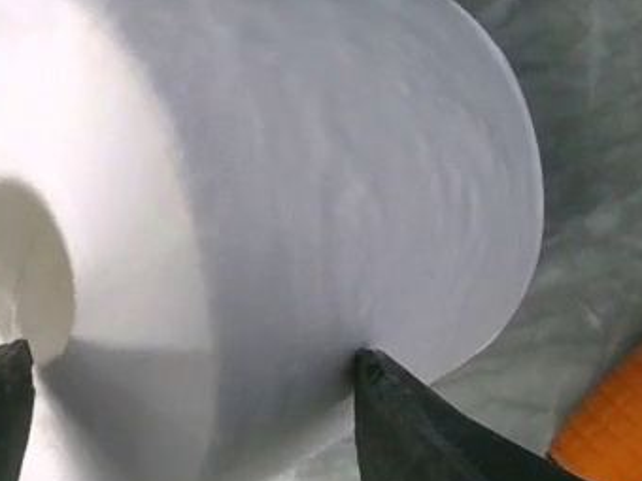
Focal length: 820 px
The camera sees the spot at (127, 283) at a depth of 4.9 inches.
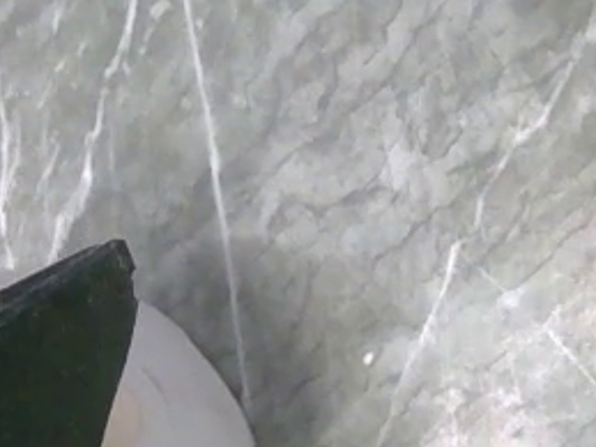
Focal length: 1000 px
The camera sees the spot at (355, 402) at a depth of 12.1 inches.
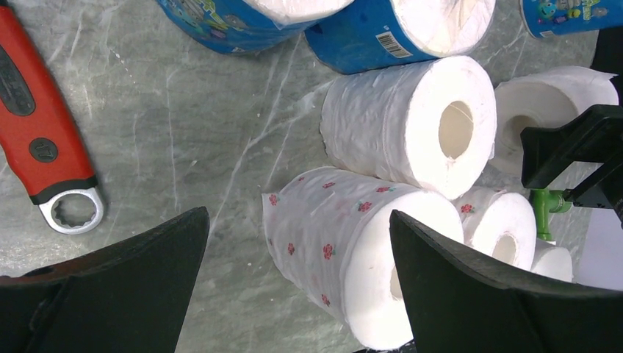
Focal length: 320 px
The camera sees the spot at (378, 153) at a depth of 8.9 inches.
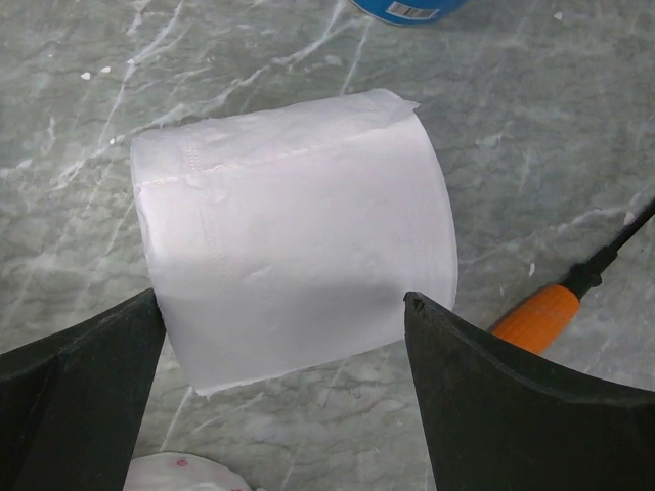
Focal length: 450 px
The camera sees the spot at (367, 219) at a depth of 5.8 inches.
